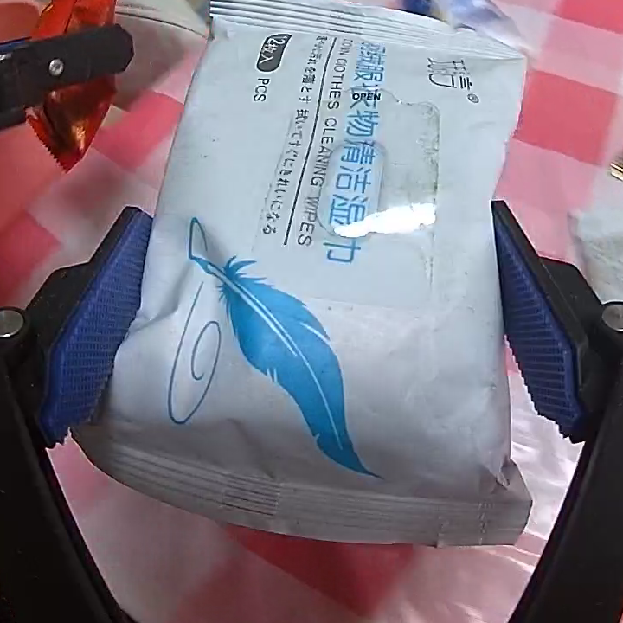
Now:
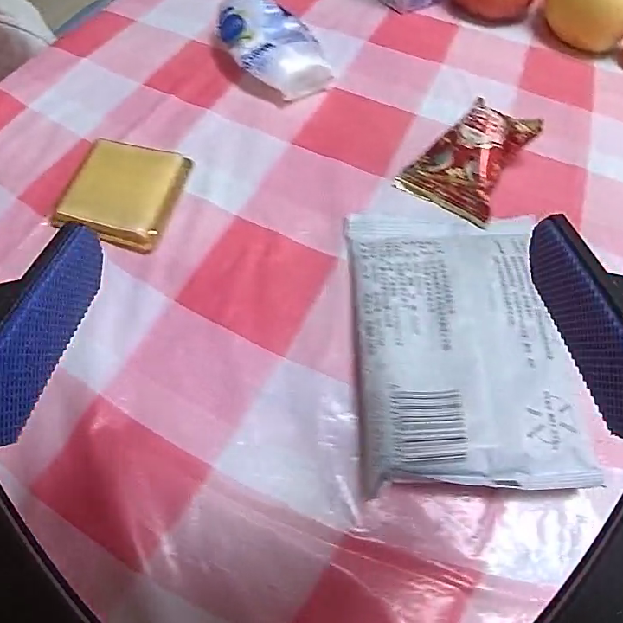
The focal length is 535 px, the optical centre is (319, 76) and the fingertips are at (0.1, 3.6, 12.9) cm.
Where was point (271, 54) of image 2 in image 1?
[467, 37]
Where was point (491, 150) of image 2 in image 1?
out of view
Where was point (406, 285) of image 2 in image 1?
out of view
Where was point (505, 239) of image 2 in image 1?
out of view
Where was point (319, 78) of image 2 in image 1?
[522, 61]
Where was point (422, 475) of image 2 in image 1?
out of view
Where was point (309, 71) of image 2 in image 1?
[512, 54]
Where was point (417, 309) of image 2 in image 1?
out of view
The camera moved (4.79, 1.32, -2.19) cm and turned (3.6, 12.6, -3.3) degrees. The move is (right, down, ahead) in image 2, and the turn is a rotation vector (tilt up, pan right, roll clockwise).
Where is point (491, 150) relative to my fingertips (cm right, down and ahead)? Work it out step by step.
Match in image 1: out of view, so can't triangulate
Depth ≈ 26.3 cm
Right of the camera ≈ 8.8 cm
Down from the camera ≈ 3.8 cm
From the fingertips = (right, down, depth) - fingertips = (8.8, 3.8, 26.3) - (0.1, 3.6, 12.9) = (8.7, 0.2, 13.4) cm
Is that point where the fingertips would close? no
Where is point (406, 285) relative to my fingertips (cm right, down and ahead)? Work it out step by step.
Match in image 1: out of view, so can't triangulate
Depth ≈ 21.6 cm
Right of the camera ≈ 3.7 cm
Down from the camera ≈ 9.1 cm
From the fingertips = (right, down, depth) - fingertips = (3.7, 9.1, 21.6) - (0.1, 3.6, 12.9) = (3.6, 5.5, 8.7) cm
Is that point where the fingertips would close? no
